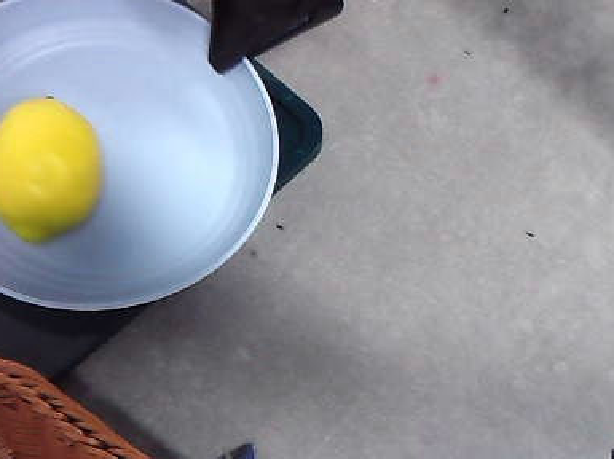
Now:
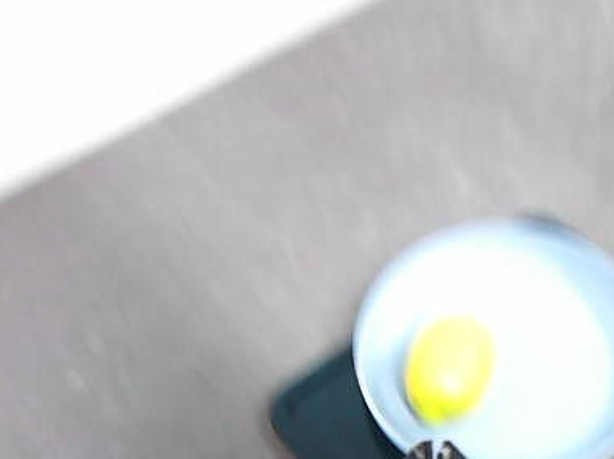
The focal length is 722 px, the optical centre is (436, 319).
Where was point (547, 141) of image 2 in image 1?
out of view
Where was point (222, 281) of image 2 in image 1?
out of view
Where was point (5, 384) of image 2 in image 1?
out of view
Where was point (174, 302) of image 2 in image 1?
out of view
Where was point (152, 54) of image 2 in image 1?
out of view
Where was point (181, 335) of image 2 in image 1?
out of view
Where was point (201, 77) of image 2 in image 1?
out of view
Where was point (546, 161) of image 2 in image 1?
out of view
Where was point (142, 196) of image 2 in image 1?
out of view
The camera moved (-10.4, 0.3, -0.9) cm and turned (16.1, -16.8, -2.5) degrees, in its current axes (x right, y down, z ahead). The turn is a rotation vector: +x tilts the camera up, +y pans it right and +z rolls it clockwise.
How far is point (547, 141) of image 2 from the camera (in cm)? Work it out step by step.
In image 1: out of view, so can't triangulate
Depth ≈ 65.3 cm
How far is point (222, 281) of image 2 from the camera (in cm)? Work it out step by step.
In image 1: out of view, so can't triangulate
Depth ≈ 57.4 cm
